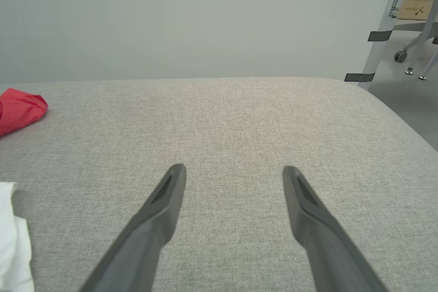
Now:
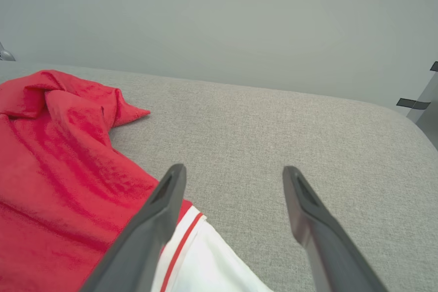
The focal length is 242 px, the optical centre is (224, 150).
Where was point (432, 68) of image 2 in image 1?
[369, 39]
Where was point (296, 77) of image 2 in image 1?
[245, 68]
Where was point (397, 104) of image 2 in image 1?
[345, 79]
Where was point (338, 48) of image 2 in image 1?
[278, 32]
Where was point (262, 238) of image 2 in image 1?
[225, 216]
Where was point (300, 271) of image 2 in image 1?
[275, 244]
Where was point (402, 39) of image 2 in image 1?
[336, 14]
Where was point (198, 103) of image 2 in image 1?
[139, 95]
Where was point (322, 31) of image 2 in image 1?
[260, 16]
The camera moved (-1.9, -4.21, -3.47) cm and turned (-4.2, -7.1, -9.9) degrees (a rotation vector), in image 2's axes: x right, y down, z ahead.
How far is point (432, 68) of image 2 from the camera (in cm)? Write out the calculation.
Match in image 1: (369, 39)
Lens distortion: too large to triangulate
Depth ≈ 48.3 cm
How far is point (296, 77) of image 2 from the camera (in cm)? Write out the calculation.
Match in image 1: (245, 68)
Lens distortion: small
Without the rotation = (245, 68) rotated by (4.2, 7.1, 9.9) degrees = (293, 53)
Shift in y = 53 − 77 = -24 px
Pixels from centre = 53 − 150 = -97 px
Depth = (focal length × move down − pixels from centre × move ahead) / shift = (242 × (-4.21) − (-97) × (-3.47)) / (-24) = (-1018.82 − 336.59) / (-24) = -1355.41 / (-24) = 56.5 cm
